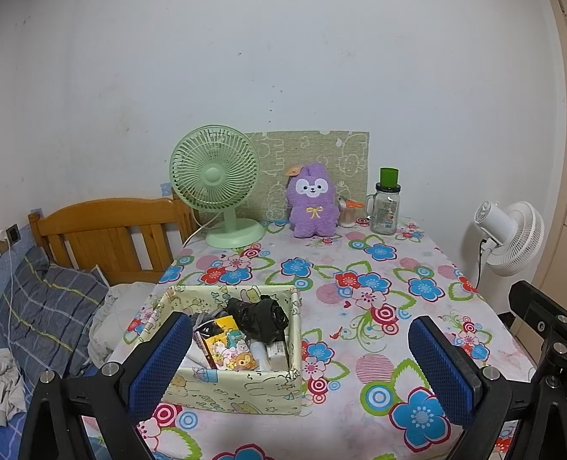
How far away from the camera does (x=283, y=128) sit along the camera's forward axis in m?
0.746

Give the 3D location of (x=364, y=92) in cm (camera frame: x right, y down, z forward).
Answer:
(23.8, -42.2, 68.7)

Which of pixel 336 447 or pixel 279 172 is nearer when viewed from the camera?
pixel 336 447

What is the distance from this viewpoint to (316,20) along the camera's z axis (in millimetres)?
594

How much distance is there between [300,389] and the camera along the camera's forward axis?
240mm

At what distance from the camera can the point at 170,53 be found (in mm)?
635

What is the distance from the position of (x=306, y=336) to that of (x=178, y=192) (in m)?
0.446

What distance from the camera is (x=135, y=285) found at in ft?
2.220

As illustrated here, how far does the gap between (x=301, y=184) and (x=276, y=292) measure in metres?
0.434

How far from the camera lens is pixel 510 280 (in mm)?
968

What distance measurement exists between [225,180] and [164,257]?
484mm

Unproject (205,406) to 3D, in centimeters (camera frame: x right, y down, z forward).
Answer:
(-10.2, 21.9, 26.2)

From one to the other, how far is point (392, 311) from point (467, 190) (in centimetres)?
68.2

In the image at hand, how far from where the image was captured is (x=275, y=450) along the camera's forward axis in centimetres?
21.9

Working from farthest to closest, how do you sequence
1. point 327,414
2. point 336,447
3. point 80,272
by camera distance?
point 80,272
point 327,414
point 336,447

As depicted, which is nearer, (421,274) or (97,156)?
(421,274)

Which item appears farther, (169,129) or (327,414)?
(169,129)

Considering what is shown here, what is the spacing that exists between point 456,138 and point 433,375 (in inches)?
36.22

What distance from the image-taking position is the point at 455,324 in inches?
14.41

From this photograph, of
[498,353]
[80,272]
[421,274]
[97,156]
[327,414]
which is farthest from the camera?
[80,272]

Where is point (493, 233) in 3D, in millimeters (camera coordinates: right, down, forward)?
(714, 3, 678)

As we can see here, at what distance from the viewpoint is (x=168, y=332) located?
89mm

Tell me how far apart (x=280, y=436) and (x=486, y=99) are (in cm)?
111.3
